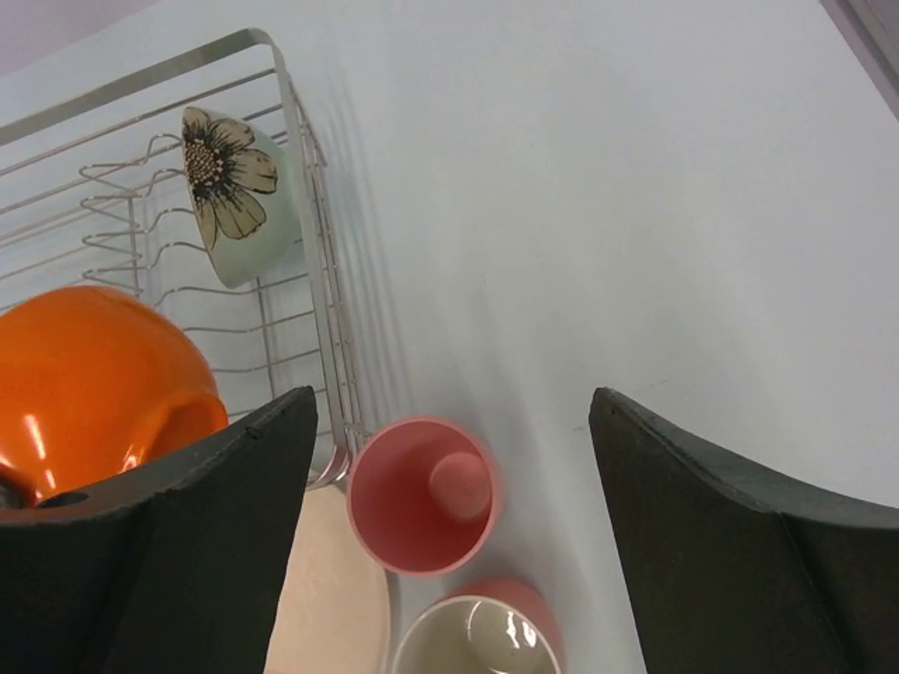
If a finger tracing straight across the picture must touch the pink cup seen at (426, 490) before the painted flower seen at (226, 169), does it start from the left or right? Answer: Right.
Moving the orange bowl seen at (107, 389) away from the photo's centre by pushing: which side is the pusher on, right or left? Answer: Right.
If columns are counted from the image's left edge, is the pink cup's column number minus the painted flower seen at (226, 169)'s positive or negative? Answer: Positive.
